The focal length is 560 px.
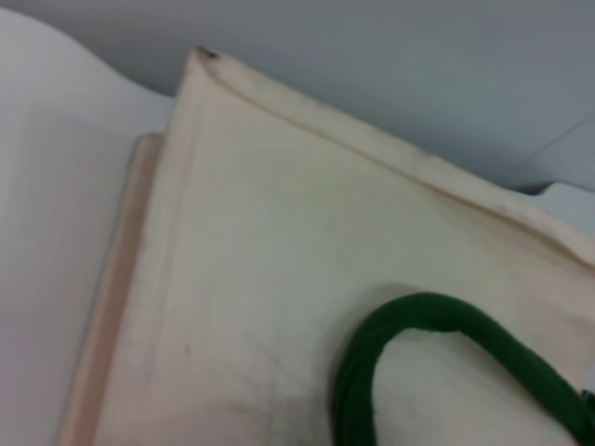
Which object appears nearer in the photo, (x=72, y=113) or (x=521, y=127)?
(x=72, y=113)

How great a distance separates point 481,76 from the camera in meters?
0.354

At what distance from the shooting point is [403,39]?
33.3cm

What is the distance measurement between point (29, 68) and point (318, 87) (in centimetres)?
16.9

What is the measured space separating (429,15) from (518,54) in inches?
2.51

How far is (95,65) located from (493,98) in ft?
0.799

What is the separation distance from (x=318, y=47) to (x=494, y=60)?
10.6 centimetres

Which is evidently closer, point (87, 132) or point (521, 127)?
point (87, 132)

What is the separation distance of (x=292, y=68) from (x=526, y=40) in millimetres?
137

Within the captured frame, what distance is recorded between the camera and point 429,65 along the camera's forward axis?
34.9cm

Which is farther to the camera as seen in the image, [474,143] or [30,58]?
[474,143]

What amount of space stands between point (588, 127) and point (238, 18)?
0.818 feet

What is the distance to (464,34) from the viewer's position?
0.328 meters

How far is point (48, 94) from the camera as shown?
0.281m

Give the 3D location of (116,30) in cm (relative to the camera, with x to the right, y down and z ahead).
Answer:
(-10.1, -11.3, 33.1)

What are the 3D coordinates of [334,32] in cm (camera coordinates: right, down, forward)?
(2.5, -11.2, 32.9)

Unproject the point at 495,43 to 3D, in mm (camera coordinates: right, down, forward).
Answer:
(118, -106, 333)

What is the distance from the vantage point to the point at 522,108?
0.378 m

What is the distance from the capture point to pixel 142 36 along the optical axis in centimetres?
33.3

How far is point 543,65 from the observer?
1.132ft

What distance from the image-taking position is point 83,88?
0.954 ft
